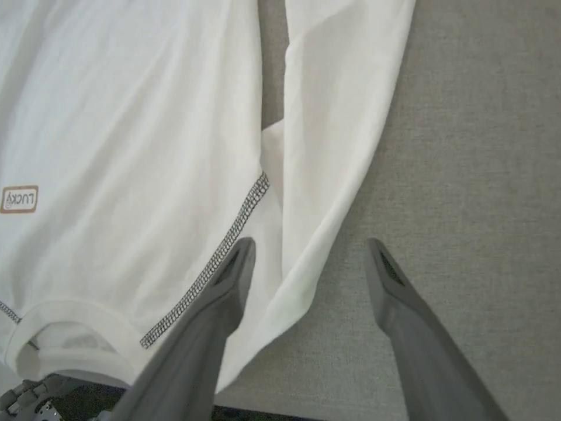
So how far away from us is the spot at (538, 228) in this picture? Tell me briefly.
From the lens, the spot at (538, 228) is about 14.1 cm away.
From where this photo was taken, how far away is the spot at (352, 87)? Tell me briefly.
The distance between the lens and the spot at (352, 87) is 18.3 cm.
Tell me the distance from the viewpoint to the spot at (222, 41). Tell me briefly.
The spot at (222, 41) lies at roughly 20.7 cm from the camera.
